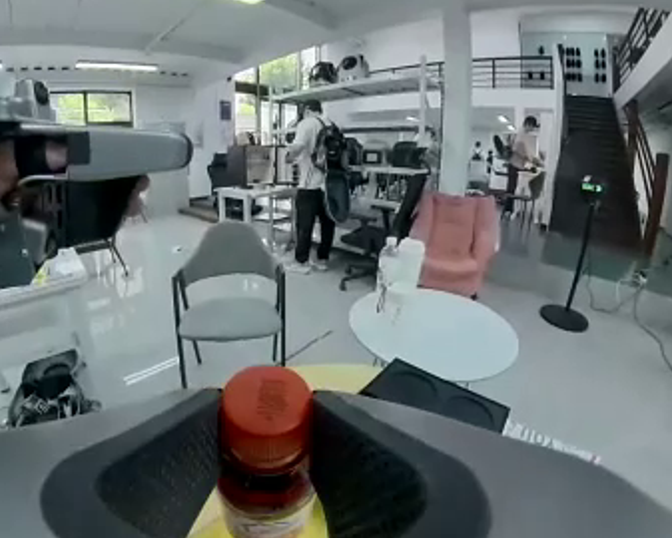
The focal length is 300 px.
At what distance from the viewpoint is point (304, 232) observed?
2.90 m

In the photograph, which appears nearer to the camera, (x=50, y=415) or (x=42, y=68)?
(x=50, y=415)

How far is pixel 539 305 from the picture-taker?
2.55 metres

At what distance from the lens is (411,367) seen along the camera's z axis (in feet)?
1.66

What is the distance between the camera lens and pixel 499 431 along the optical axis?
38.7cm

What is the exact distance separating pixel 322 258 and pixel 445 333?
2.32 m

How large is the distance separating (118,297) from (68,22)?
3343 millimetres

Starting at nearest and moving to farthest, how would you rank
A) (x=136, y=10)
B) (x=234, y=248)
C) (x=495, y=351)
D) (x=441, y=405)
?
(x=441, y=405)
(x=495, y=351)
(x=234, y=248)
(x=136, y=10)

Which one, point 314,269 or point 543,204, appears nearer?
point 314,269

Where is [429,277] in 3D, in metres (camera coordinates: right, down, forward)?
(0.694, 0.070, 2.274)

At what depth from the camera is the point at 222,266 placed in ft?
4.68

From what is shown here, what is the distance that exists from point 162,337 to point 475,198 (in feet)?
8.78

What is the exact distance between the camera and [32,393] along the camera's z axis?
0.91 metres

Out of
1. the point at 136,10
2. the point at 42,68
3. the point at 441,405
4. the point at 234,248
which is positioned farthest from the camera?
the point at 42,68

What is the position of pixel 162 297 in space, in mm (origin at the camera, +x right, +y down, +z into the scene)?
(-1510, 279, 2381)

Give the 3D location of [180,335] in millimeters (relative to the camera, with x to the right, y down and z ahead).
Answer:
(-613, 281, 1101)

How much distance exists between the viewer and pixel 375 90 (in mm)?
2979

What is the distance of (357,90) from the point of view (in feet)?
9.75

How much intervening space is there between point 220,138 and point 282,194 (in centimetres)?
343.9

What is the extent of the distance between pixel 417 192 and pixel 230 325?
174.8cm

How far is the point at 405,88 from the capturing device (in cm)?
281.3

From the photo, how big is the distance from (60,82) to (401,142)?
5.84 meters

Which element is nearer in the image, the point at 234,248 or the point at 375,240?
the point at 234,248
